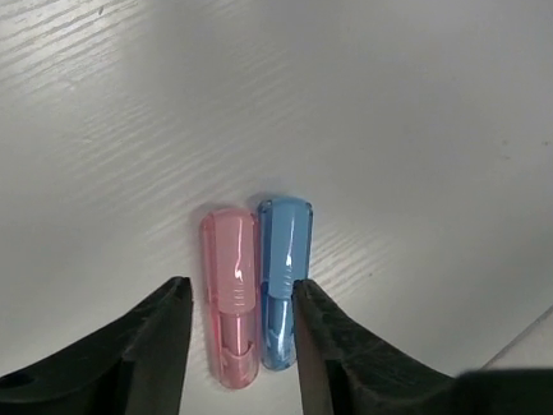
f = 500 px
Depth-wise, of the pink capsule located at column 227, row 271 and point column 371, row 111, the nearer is the pink capsule located at column 227, row 271.
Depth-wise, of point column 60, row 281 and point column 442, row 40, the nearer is point column 60, row 281.
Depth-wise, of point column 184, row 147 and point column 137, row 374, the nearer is point column 137, row 374.
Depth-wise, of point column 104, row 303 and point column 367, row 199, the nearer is point column 104, row 303.
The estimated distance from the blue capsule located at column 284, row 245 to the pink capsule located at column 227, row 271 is 1.2 inches.
